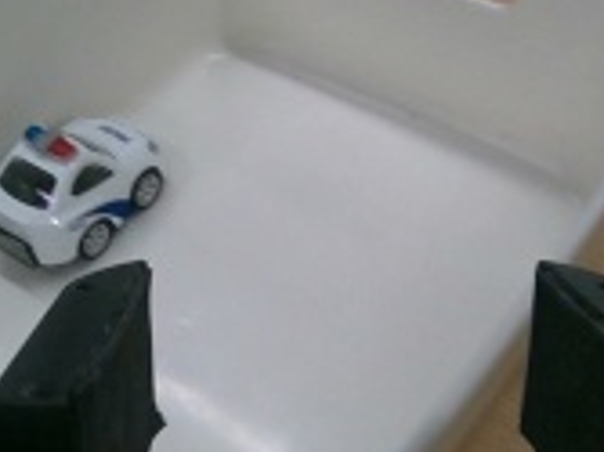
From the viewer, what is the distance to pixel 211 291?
262mm

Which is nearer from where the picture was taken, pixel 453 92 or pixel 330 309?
pixel 330 309

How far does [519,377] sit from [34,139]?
0.563ft

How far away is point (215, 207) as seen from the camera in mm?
285

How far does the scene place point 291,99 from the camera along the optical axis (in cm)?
31.8

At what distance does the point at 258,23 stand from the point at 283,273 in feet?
0.387

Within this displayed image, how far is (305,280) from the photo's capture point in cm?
26.1

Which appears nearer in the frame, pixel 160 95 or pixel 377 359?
pixel 377 359

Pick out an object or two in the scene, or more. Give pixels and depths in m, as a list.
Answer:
- toy police car (74, 186): 0.256 m

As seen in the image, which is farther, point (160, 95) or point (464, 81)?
point (160, 95)

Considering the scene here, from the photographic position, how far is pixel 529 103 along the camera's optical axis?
0.268 m

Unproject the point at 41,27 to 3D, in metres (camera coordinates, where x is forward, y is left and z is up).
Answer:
(0.272, 0.090, 0.068)

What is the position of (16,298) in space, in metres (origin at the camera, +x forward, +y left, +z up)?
(0.266, 0.098, -0.025)

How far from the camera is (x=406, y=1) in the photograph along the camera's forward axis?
27.8cm

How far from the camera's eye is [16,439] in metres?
0.068

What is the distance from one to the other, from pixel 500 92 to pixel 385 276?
7.5 centimetres

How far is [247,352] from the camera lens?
246mm

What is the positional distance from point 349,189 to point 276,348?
6.9 centimetres
